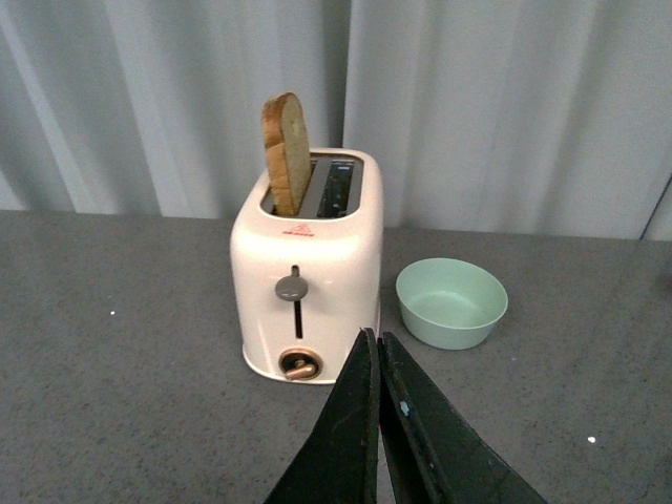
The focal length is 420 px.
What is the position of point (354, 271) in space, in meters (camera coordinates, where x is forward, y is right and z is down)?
(0.322, 0.014, 0.010)

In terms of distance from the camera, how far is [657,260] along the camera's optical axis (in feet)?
1.970

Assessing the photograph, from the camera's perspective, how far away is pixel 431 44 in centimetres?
51.0

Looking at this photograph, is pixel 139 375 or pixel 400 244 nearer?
pixel 139 375

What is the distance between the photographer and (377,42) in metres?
0.504

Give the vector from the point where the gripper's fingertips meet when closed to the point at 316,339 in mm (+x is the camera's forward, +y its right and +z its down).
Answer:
(250, -25, 47)

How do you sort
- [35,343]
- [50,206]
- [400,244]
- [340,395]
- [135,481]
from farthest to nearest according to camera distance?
1. [50,206]
2. [400,244]
3. [35,343]
4. [135,481]
5. [340,395]

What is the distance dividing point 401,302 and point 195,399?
22.3 cm

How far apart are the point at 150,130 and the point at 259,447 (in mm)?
470

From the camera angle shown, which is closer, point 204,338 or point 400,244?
point 204,338

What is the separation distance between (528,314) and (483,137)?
0.243 metres

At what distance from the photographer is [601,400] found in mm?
392

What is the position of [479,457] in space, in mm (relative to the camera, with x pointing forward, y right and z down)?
(62, 21, 30)

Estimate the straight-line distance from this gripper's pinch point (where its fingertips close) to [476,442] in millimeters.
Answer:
40

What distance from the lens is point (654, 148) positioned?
558 mm

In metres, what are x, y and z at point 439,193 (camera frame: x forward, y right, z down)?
(0.629, 0.156, -0.096)

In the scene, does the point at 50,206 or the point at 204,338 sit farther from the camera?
the point at 50,206

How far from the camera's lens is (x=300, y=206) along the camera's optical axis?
390 millimetres

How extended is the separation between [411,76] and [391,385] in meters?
0.528

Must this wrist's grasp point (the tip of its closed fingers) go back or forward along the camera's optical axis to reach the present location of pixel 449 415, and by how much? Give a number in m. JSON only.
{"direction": "back", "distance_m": 0.031}

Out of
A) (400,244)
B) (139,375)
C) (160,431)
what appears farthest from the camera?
(400,244)

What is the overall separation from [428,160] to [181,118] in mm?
355

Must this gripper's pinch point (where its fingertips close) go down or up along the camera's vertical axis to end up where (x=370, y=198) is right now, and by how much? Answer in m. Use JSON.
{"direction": "up", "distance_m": 0.074}

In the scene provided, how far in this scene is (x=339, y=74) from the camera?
0.546 meters

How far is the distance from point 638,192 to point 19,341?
819 mm

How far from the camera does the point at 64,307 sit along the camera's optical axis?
505 mm

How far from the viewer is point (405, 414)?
71 mm
